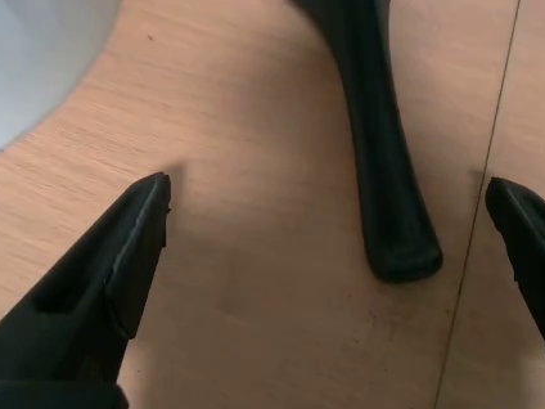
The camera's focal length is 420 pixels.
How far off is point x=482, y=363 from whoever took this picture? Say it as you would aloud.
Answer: thirteen centimetres
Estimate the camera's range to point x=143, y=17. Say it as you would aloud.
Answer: eighteen centimetres
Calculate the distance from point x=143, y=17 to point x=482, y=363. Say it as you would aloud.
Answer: eighteen centimetres
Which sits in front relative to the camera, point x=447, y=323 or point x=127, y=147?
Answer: point x=447, y=323
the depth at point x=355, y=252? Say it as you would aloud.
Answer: fourteen centimetres
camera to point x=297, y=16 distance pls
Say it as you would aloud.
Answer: seventeen centimetres
